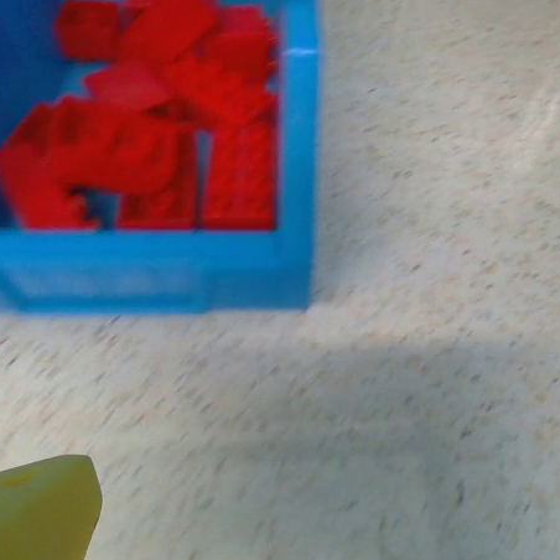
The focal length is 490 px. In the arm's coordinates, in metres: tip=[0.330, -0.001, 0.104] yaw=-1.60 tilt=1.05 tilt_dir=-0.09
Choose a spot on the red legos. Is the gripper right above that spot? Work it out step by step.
Red legos: at (154, 133)
Spot straight below the gripper: (310, 545)
Gap right in the picture ≈ -0.077 m
Gap up in the picture ≈ 0.162 m
Picture right, in the arm's axes = (cos(yaw), sin(yaw)) = (cos(-1.60), sin(-1.60)) = (-0.029, -1.000)
Picture up, in the arm's axes = (-sin(yaw), cos(yaw)) = (1.000, -0.029)
Move = gap right * picture right + gap up * picture up = -0.077 * (-0.029, -1.000) + 0.162 * (1.000, -0.029) = (0.164, 0.072) m
Goal = tip + move = (0.330, -0.001) + (0.164, 0.072) = (0.494, 0.071) m
Distance to move = sqrt(0.164^2 + 0.072^2) = 0.179 m
Lined up (within 0.02 m)? 0.179 >= 0.02, so no
